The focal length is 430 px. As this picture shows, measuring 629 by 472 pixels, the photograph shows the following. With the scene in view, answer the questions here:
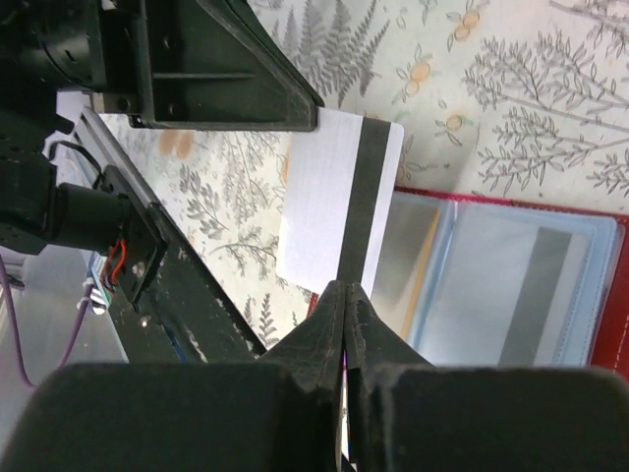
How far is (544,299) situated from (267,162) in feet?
0.718

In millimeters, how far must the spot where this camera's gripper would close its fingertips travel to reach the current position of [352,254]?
46

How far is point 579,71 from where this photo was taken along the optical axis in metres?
0.177

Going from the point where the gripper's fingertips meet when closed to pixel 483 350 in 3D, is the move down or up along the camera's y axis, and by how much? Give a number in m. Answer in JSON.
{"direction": "down", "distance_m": 0.028}

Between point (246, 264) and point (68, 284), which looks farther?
point (68, 284)

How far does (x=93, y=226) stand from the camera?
1.413 ft

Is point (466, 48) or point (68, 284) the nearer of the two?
point (466, 48)

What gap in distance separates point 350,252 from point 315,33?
7.75 inches

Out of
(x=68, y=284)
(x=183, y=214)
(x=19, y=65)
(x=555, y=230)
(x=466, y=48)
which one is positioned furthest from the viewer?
(x=68, y=284)

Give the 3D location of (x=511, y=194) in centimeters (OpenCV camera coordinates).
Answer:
(9.0, -1.9, 18.8)

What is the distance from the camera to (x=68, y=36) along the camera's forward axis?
0.735 feet

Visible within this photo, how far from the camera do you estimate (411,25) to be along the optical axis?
0.250m

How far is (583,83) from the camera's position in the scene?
175mm

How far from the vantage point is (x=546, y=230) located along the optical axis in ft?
0.538

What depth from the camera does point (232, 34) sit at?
188 millimetres

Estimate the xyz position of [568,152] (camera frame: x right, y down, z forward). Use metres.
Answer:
(0.109, -0.036, 0.174)

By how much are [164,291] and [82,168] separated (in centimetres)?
32.1

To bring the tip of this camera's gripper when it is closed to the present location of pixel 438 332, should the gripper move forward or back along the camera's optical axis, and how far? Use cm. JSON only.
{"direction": "forward", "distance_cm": 4.1}

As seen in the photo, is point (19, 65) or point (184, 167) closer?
point (19, 65)

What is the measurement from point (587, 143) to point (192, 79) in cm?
17.8

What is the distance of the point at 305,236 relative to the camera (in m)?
0.205

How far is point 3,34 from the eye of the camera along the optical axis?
0.793ft

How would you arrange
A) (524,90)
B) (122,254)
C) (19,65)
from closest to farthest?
(524,90) → (19,65) → (122,254)

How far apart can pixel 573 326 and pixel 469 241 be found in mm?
55

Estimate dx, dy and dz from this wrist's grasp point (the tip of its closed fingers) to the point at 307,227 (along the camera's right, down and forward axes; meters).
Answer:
(-0.014, -0.024, 0.055)

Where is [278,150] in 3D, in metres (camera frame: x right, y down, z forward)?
(-0.026, -0.062, 0.315)

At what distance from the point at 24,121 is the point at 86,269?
11.45 inches
